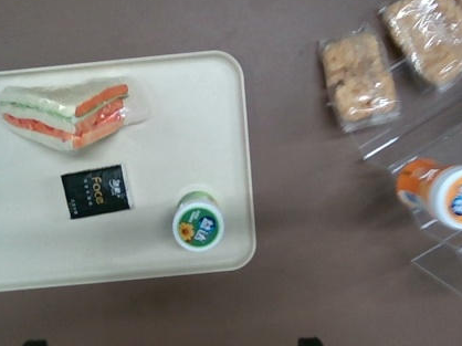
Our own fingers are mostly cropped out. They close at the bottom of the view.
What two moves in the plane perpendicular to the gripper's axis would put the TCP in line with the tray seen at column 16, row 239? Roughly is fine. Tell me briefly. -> Shift 229 mm to the left and 49 mm down.
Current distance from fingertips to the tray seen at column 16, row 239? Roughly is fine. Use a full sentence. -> The tray seen at column 16, row 239 sits 442 mm from the gripper's fingertips.
